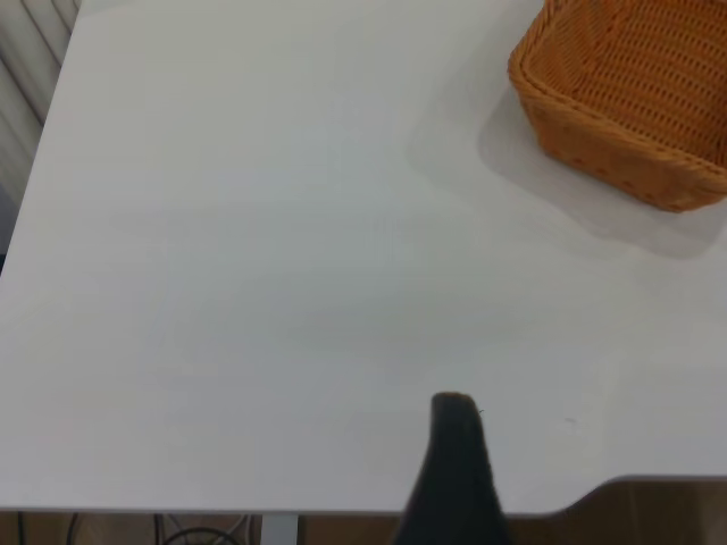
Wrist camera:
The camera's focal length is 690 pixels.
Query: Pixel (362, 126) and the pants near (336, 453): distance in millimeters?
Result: Not found
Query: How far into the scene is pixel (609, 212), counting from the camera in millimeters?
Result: Around 554 mm
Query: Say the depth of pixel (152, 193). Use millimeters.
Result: Around 571 mm
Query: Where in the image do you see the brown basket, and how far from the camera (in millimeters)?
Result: (635, 102), 570 mm
